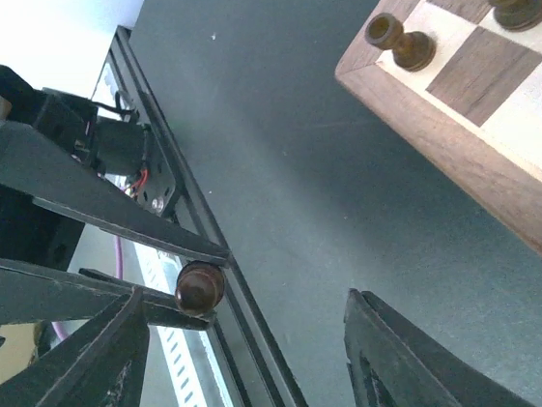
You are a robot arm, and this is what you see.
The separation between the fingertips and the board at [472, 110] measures 12 cm.
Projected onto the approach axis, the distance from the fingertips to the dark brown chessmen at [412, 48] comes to 10 cm.
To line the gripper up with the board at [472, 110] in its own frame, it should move 9 cm right and 3 cm up.
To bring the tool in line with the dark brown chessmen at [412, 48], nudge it right.
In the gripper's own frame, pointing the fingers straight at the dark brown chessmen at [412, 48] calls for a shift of 7 cm right and 5 cm up.
